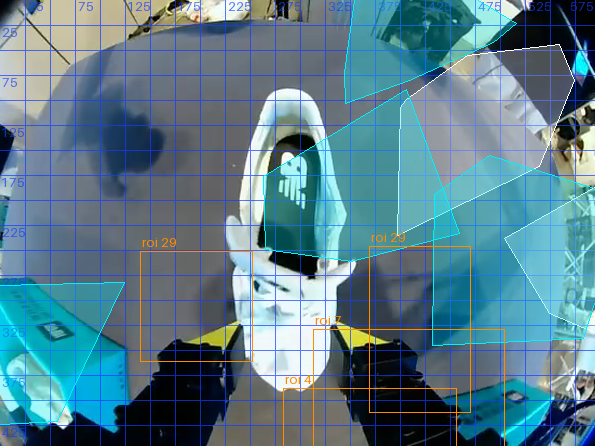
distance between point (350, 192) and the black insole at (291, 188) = 84mm
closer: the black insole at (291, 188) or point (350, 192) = the black insole at (291, 188)
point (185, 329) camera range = 236mm
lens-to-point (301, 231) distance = 227mm
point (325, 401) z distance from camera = 228mm
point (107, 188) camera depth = 262mm
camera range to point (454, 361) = 243mm
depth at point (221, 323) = 241mm
